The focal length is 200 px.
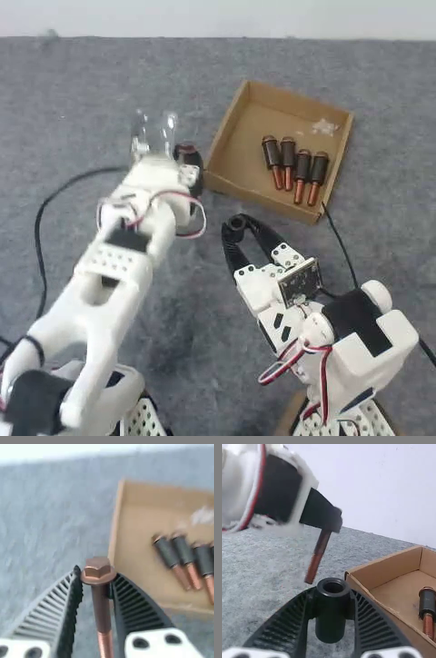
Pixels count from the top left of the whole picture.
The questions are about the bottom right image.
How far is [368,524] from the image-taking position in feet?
1.54

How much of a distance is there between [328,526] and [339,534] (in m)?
0.30

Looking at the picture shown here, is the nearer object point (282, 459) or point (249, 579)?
point (282, 459)

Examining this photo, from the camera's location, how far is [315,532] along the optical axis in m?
0.46

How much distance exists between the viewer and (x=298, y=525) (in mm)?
133

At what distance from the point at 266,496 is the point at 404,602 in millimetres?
199

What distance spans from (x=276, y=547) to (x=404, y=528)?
0.875 feet

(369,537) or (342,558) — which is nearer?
(342,558)

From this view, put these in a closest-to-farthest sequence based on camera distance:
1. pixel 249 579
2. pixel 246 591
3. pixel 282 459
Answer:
pixel 282 459
pixel 246 591
pixel 249 579

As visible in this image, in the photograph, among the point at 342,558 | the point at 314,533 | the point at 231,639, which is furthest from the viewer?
the point at 314,533

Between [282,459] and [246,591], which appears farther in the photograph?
[246,591]

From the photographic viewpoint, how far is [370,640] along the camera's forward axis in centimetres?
8.0

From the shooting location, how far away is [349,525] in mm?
500

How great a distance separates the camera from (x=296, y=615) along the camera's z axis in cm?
9.5

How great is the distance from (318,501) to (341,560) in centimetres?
20.8

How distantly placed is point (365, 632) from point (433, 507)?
369mm

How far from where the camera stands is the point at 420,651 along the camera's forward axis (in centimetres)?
15.2

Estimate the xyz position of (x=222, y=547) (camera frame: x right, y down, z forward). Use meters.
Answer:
(-0.187, -0.007, 0.371)

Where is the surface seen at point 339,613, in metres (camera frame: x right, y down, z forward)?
(0.006, 0.035, 0.111)

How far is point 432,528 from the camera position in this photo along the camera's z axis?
0.39 m

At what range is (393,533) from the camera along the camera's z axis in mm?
441

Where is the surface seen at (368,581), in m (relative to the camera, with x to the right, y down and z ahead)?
(0.049, 0.038, 0.245)

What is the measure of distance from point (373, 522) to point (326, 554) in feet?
0.54
